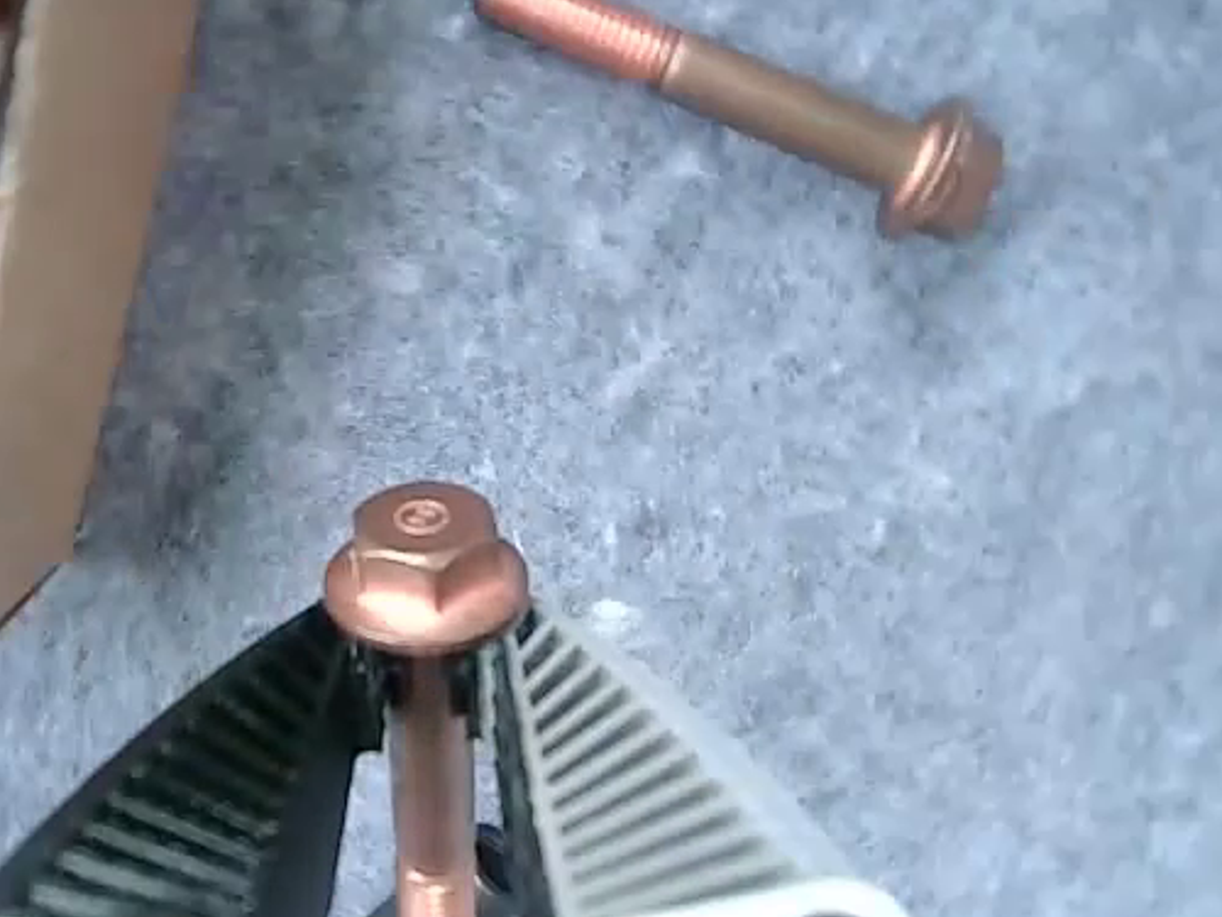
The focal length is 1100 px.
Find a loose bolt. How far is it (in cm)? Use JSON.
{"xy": [734, 91], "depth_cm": 15.1}
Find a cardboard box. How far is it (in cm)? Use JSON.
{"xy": [98, 226], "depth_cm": 15.1}
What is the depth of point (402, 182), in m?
0.168
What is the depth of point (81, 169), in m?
0.139
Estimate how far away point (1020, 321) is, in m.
0.168
